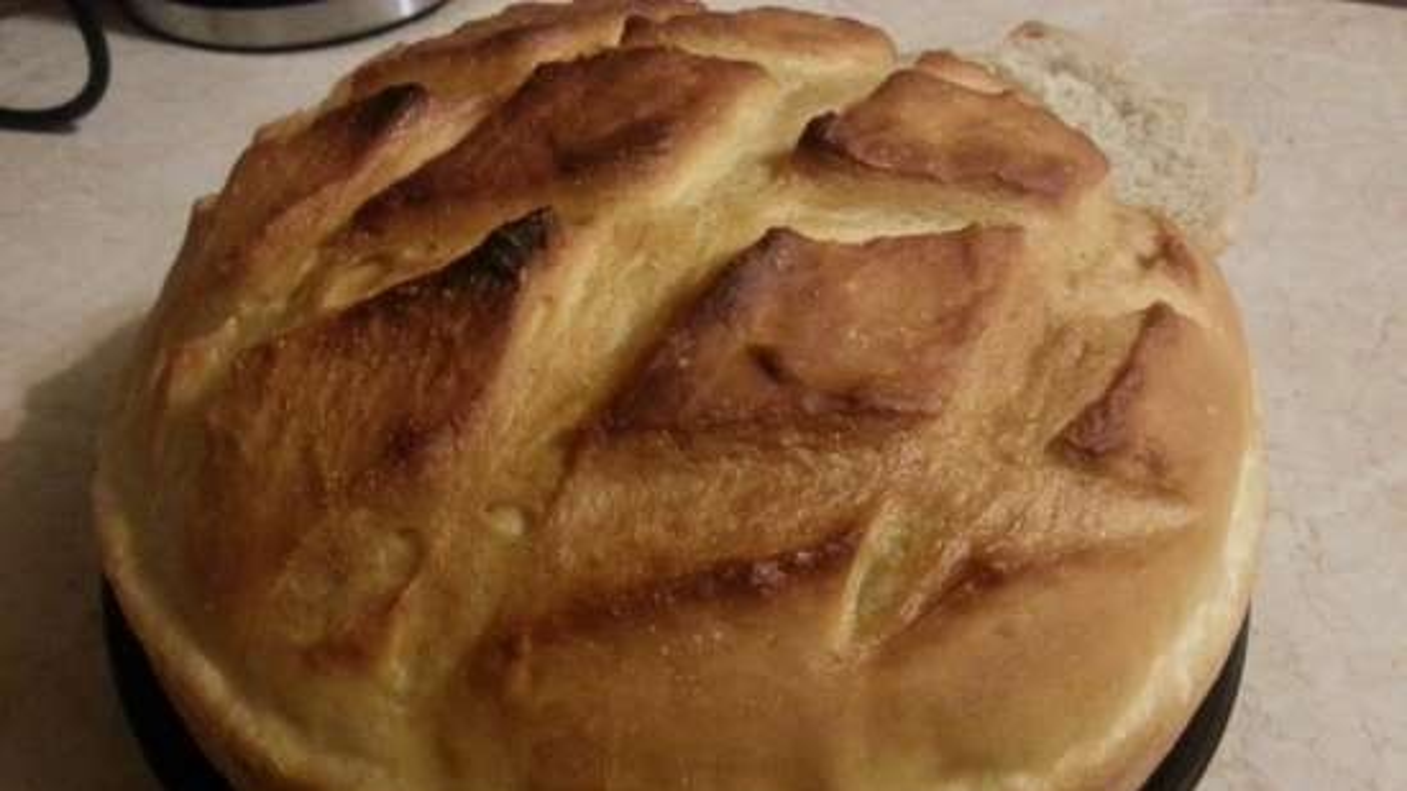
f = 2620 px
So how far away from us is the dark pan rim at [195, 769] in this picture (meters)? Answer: The camera is 0.530 m from the dark pan rim at [195, 769].
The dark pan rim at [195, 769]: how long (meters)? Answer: It's about 0.225 m long.
